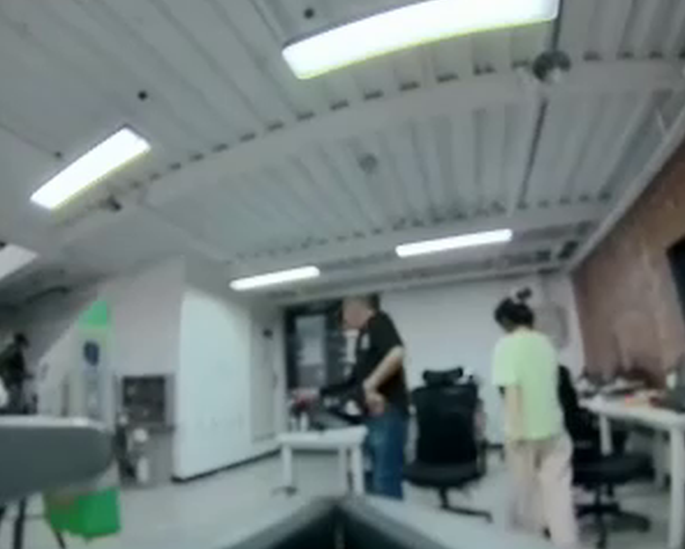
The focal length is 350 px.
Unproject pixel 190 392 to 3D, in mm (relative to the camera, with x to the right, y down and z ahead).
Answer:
(-1805, 1358, 3756)

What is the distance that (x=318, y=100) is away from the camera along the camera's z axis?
2.205m

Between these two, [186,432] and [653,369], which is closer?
[653,369]

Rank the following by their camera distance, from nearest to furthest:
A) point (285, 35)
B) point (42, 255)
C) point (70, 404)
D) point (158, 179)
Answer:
point (70, 404)
point (285, 35)
point (158, 179)
point (42, 255)

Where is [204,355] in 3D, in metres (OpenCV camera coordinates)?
(-1.734, 0.984, 4.107)

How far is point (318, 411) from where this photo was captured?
2309 millimetres

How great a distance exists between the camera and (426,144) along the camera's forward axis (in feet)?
8.757

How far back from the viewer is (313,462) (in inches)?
161.69

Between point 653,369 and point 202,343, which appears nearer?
point 653,369

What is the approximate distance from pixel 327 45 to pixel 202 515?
10.783ft

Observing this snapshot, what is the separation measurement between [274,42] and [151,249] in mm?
3058

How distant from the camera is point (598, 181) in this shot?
302.3 centimetres

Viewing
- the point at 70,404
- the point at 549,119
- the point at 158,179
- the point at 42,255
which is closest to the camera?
the point at 70,404

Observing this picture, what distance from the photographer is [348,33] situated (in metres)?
1.358

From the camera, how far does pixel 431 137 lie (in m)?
2.579

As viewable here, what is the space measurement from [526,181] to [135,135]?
3177mm

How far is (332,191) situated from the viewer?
3239 mm

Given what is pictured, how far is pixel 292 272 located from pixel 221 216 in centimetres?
103.9

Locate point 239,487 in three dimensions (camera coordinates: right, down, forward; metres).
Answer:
(-1.100, 2.218, 3.157)

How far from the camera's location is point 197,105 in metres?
2.125

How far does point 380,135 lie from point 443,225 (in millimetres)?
1617

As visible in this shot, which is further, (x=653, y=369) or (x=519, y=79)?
(x=653, y=369)

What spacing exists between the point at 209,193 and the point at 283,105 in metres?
1.268
